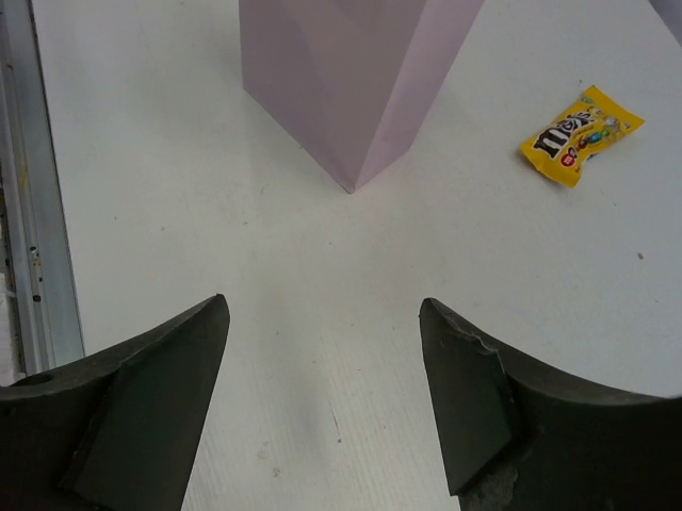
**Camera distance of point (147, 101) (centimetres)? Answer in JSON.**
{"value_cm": 37.4}

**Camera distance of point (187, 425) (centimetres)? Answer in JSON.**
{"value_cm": 11.1}

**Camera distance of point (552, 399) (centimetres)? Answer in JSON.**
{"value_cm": 6.2}

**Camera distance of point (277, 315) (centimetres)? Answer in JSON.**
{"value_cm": 32.4}

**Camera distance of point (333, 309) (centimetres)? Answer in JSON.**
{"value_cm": 33.2}

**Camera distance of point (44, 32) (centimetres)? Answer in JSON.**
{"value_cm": 38.3}

